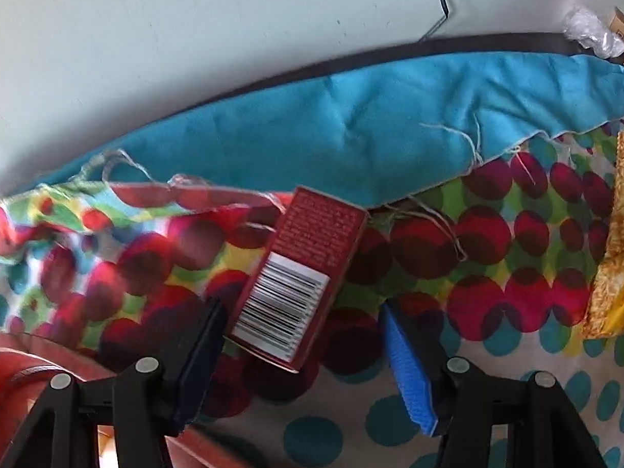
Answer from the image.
With sorted(objs, key=lambda o: -o.x), would the spotted cloth at 486,275 appear before or after a detection at the image's centre column? before
Relative to the spotted cloth at 486,275, is steering to the right a move toward or away from it? toward
